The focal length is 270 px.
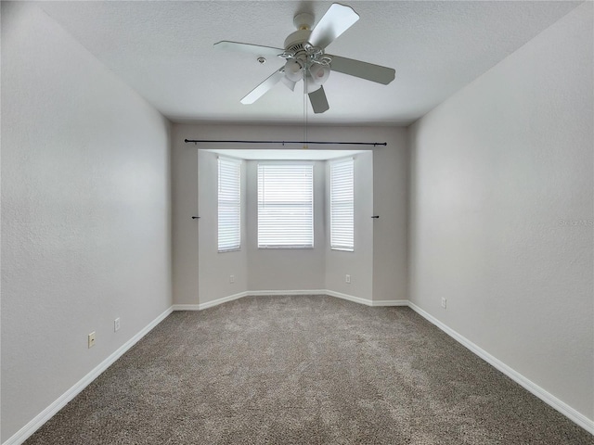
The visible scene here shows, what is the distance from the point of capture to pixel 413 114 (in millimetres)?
3359

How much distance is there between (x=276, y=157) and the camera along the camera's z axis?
163 inches

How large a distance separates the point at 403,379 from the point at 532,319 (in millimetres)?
1028

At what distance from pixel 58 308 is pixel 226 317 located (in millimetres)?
1849

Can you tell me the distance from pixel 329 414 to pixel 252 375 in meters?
0.70

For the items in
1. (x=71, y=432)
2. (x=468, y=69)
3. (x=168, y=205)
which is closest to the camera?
(x=71, y=432)

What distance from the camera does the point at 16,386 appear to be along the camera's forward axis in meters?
1.50

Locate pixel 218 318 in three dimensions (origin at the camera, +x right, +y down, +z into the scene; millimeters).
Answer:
(-979, 1199, 3357)

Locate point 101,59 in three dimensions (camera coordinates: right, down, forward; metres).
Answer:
(-1.56, -1.30, 2.15)

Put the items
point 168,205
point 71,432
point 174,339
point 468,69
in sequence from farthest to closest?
1. point 168,205
2. point 174,339
3. point 468,69
4. point 71,432

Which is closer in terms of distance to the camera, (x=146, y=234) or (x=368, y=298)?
(x=146, y=234)

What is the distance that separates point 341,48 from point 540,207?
5.99 ft

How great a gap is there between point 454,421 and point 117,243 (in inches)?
114

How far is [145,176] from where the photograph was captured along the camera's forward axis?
2934 mm

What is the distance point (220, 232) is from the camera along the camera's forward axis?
4.00 meters

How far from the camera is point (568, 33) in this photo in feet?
5.54

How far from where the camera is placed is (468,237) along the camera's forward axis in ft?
8.54

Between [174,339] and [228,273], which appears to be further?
[228,273]

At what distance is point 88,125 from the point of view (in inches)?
81.3

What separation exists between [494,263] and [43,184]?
336 cm

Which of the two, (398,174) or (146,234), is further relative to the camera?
(398,174)

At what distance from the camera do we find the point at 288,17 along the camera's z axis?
1.72m

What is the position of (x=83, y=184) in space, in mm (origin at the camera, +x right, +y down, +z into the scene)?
(-1603, -290, 2023)
